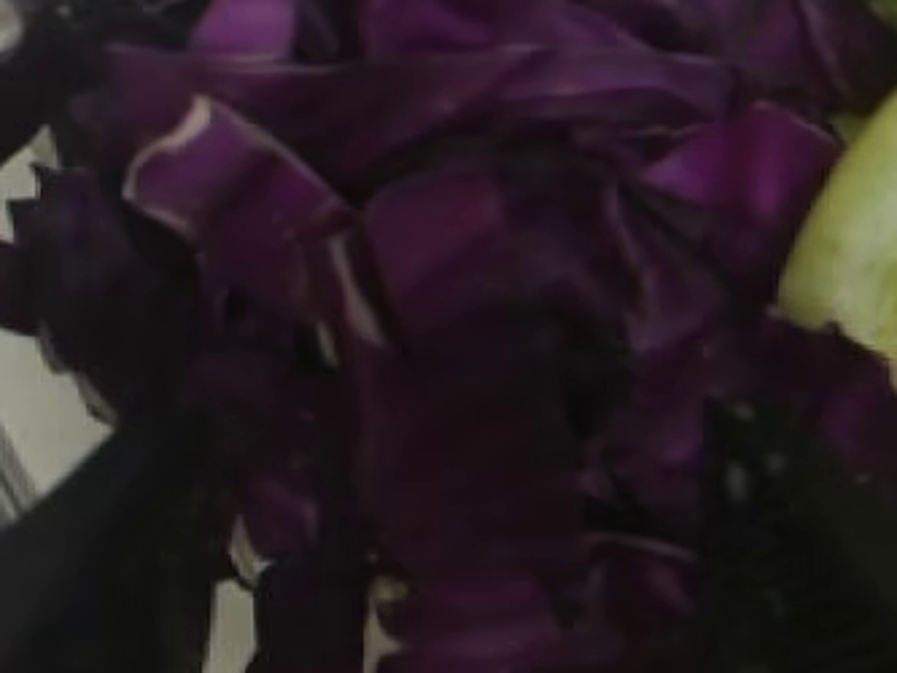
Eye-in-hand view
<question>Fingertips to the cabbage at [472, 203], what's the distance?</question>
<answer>32 mm</answer>
